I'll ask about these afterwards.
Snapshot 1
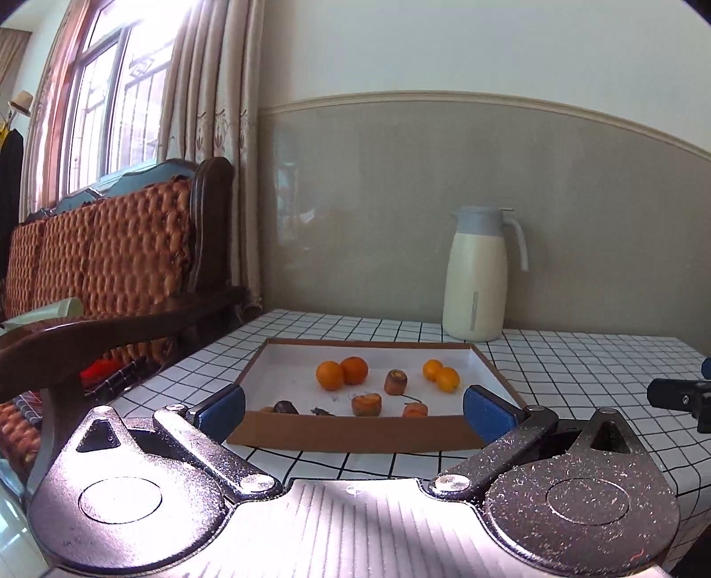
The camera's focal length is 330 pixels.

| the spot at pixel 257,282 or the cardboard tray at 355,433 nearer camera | the cardboard tray at 355,433 |
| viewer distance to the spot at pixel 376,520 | 2.0in |
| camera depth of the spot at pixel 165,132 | 30.8in |
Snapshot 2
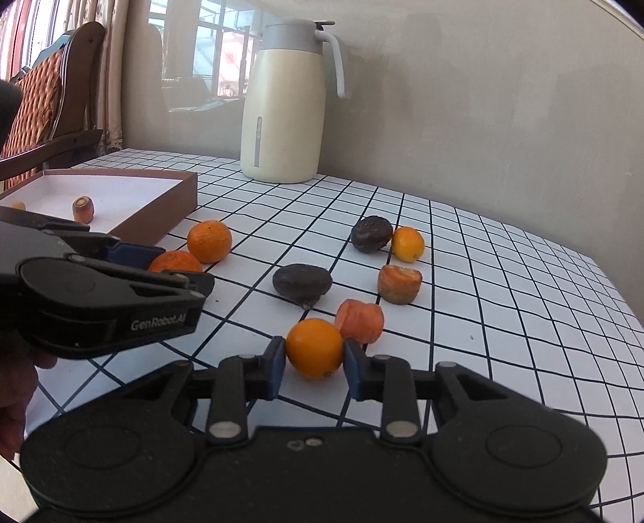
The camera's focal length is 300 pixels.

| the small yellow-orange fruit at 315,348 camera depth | 5.3in |
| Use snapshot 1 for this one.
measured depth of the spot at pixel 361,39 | 27.2in |
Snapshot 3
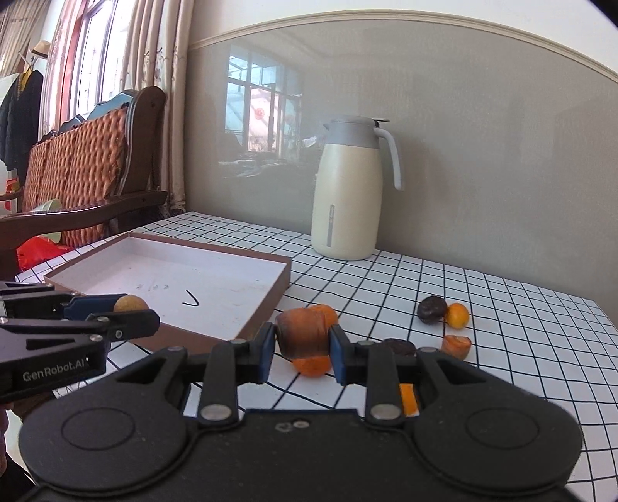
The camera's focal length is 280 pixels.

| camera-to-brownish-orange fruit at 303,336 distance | 5.3in |
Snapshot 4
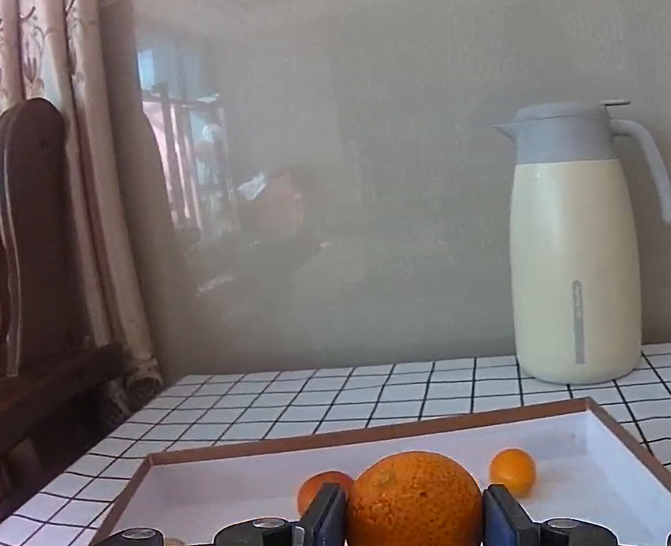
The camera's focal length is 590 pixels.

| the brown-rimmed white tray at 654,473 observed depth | 11.4in |
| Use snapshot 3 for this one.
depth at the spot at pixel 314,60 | 22.5in |
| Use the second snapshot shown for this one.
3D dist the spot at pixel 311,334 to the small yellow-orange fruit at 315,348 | 0.3in |
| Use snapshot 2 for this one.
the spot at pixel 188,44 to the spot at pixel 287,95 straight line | 15.5in |
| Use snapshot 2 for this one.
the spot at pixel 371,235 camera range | 11.1in |
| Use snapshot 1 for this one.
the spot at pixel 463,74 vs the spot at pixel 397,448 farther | the spot at pixel 463,74 |
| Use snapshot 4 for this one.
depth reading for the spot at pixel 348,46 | 27.0in |
